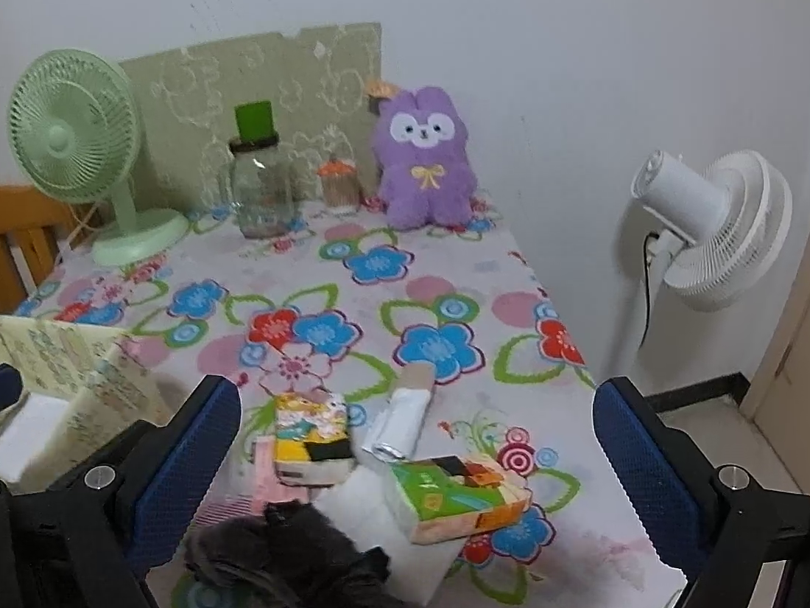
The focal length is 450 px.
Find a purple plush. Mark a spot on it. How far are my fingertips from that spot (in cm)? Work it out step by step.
Where the fingertips would meet: at (419, 379), depth ≈ 12.9 cm
Purple plush: at (429, 183), depth ≈ 60.1 cm
Ahead = object depth - fingertip depth = 60.1 - 12.9 = 47.2 cm
Right of the fingertips ≈ 1.7 cm
Down from the fingertips ≈ -13.1 cm
Straight-line distance = sqrt(ahead^2 + right^2 + down^2) = sqrt(47.2^2 + 1.7^2 + (-13.1)^2) = 49.0 cm
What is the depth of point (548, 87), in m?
0.691
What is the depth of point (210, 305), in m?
0.471
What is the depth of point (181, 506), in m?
0.073
